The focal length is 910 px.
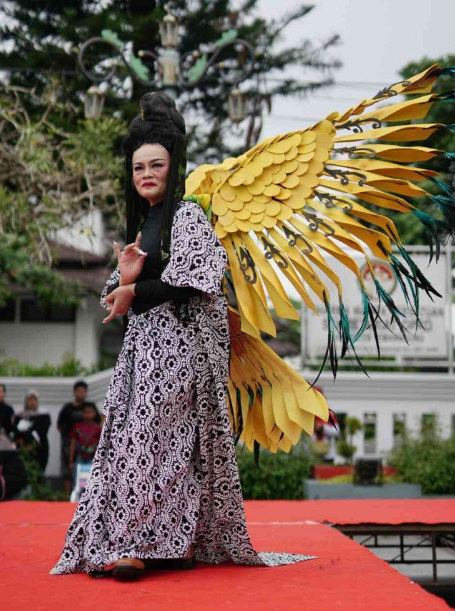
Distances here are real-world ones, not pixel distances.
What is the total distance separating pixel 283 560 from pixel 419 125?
5.87 feet

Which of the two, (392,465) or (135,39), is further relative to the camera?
(135,39)

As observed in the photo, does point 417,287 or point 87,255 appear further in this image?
point 87,255

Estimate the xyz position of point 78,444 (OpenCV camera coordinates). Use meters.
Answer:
(-1.53, 1.43, 9.35)

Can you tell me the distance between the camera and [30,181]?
32.9ft

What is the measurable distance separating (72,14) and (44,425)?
330 inches

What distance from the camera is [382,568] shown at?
330cm

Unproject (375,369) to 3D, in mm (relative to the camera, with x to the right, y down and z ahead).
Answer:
(2117, 920, 12954)

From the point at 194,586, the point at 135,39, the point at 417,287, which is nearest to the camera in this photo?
the point at 194,586

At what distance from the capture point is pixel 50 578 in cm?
314

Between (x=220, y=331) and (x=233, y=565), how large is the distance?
91 centimetres

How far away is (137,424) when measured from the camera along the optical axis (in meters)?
3.27

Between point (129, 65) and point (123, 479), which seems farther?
point (129, 65)

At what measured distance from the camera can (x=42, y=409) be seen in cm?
1132

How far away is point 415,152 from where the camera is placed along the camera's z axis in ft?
11.5

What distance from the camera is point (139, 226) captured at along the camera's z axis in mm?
3695

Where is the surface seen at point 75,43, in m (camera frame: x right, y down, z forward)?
(-2.65, -4.58, 15.82)

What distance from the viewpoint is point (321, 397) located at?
366 cm

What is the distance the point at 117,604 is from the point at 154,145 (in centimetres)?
174

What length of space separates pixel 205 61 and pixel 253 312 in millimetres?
6577

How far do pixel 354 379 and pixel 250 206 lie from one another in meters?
8.96

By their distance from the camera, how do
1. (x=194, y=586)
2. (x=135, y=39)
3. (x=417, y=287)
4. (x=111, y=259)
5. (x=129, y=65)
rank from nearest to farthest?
(x=194, y=586) < (x=417, y=287) < (x=129, y=65) < (x=111, y=259) < (x=135, y=39)

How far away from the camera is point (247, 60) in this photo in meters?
16.1
